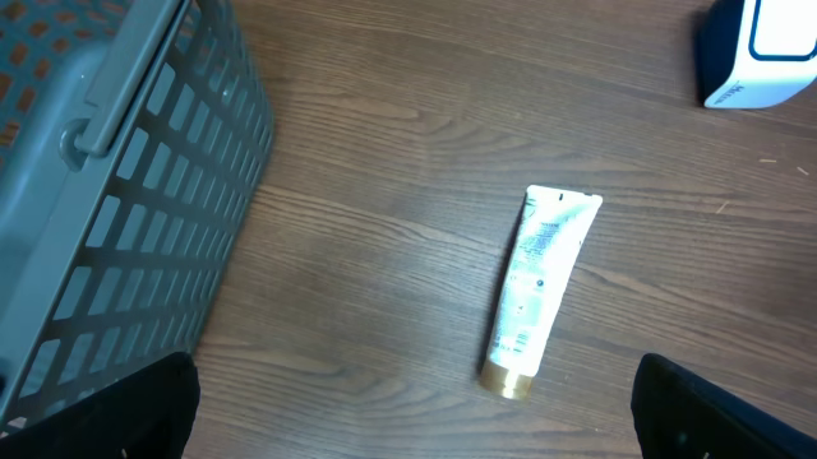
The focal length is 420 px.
1. Right or left: which way would the grey plastic lattice basket seen at <137, 114> need to move to be horizontally centred in the frame?
Options: right | left
right
2. Measured against the grey plastic lattice basket seen at <137, 114>, does the tube sit left or right in the frame?
Options: right | left
right
3. From the camera's point of view, does the tube need to move closer or farther to get to the grey plastic lattice basket seen at <137, 114>?
Options: farther | closer
closer
4. To put the grey plastic lattice basket seen at <137, 114> at the tube, which way in the frame must it move? Answer with up or down.
Options: down | up
down
5. With the gripper camera view in mind, would the tube be wider than 97 millimeters?
Options: No | Yes
No
